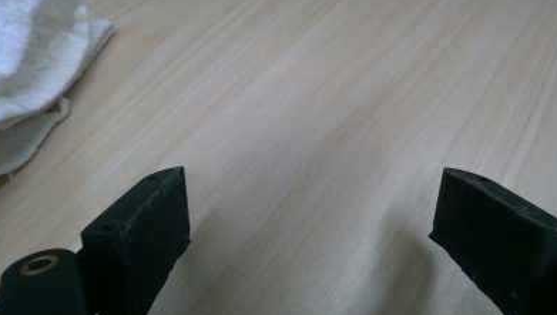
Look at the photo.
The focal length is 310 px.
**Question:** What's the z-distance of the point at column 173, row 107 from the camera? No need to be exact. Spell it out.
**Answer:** thirteen centimetres

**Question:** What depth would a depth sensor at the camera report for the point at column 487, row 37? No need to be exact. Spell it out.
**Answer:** fifteen centimetres

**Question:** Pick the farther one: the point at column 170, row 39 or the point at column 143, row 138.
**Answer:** the point at column 170, row 39

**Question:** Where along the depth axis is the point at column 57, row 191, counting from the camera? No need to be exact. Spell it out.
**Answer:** eleven centimetres

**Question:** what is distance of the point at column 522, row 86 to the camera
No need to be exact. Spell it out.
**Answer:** fourteen centimetres

